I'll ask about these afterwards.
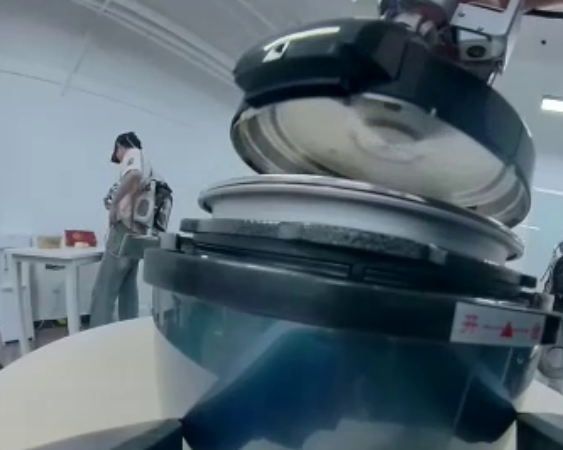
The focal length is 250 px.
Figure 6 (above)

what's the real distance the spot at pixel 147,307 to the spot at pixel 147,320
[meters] 2.37
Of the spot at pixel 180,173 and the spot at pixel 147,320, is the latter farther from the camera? nope
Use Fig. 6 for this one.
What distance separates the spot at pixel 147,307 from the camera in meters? 2.63
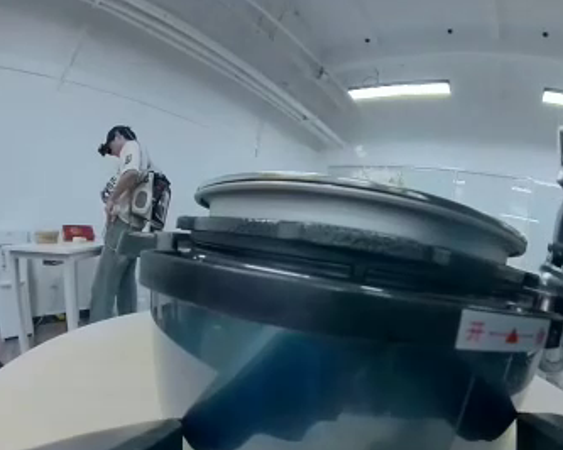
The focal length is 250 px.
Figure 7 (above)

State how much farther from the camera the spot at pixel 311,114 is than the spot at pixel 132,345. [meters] 3.46
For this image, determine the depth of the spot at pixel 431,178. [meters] 3.56
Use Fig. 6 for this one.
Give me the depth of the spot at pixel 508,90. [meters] 2.64
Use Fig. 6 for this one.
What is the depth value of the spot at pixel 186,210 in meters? 3.26
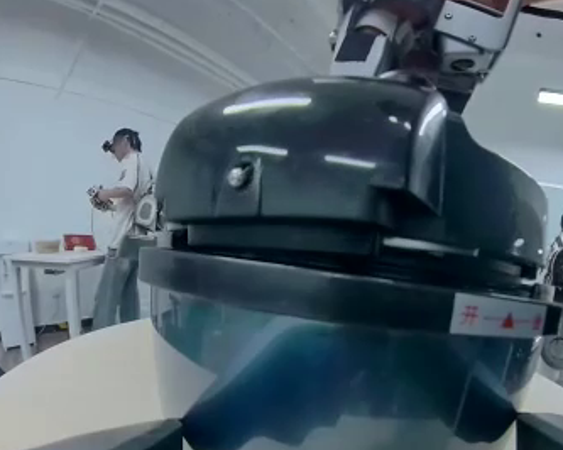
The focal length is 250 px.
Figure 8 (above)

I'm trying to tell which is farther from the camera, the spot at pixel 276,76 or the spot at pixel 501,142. spot at pixel 276,76
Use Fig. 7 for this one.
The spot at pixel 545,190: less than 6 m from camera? yep
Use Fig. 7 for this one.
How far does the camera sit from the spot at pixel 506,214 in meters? 2.74
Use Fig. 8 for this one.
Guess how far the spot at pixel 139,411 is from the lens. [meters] 0.26
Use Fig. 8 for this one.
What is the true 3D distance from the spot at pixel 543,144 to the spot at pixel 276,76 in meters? 4.07
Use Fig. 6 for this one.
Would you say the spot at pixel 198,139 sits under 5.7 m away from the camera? yep
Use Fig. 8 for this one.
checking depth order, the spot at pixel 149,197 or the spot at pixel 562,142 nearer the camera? spot at pixel 149,197
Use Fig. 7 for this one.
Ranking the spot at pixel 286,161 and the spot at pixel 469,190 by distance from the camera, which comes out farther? spot at pixel 286,161
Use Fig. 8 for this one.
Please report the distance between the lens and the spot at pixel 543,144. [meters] 2.54
